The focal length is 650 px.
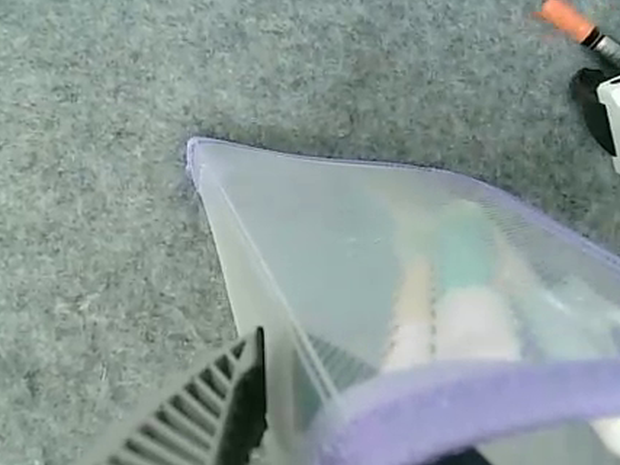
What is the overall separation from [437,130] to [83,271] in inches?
6.55

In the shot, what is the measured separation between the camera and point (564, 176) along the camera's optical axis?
309 mm

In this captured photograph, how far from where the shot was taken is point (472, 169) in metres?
0.302

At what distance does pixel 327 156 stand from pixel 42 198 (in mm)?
119

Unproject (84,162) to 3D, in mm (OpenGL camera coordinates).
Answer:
(-92, 29, -271)

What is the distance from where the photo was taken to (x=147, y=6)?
0.933ft

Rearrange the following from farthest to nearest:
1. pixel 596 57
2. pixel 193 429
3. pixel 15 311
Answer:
pixel 596 57 > pixel 15 311 > pixel 193 429

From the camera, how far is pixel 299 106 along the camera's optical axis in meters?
0.291

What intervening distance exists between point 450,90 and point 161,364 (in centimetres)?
17.7

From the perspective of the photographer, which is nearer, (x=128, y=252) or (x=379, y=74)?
(x=128, y=252)

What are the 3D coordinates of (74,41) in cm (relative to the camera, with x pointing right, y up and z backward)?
(-9.8, 7.9, -27.7)

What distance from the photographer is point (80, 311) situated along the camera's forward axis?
263 mm

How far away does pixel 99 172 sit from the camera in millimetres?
272

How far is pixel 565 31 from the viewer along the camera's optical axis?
0.319 m

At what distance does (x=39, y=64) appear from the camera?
273 millimetres

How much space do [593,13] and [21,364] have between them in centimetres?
30.5

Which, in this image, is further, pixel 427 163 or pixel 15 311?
pixel 427 163

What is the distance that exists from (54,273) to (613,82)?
0.813ft

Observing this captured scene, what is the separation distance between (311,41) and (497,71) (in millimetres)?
89

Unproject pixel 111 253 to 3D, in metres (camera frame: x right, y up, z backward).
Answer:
(-0.081, -0.009, -0.268)

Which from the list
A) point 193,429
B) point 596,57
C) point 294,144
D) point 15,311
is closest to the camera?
point 193,429

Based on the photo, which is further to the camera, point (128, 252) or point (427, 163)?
point (427, 163)

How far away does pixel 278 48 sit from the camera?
29.2 cm
